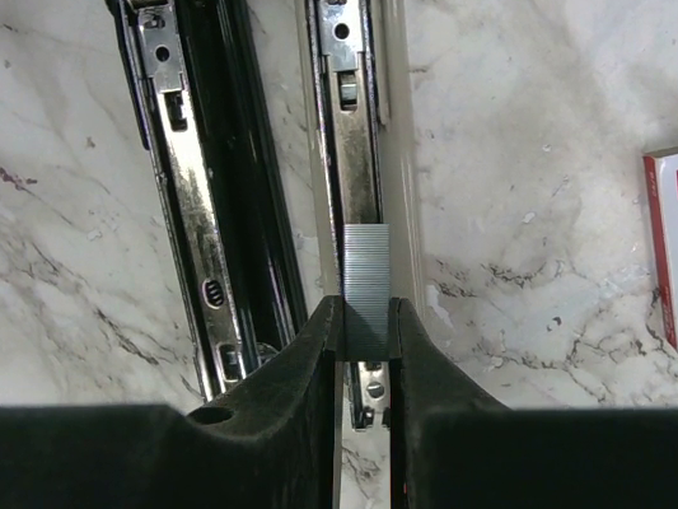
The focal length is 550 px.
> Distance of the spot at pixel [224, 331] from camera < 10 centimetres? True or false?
False
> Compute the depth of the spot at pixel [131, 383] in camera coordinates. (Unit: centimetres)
The camera is 22.7 centimetres from the spot at pixel [131, 383].
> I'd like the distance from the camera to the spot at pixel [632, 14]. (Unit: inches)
I'd estimate 6.2 inches.
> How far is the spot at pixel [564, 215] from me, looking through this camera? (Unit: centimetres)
It's roughly 17.8 centimetres from the lens.
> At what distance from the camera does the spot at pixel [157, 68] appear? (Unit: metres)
Looks like 0.158 metres.
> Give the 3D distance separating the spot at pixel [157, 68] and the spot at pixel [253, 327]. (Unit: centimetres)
Estimated: 8.4 centimetres.
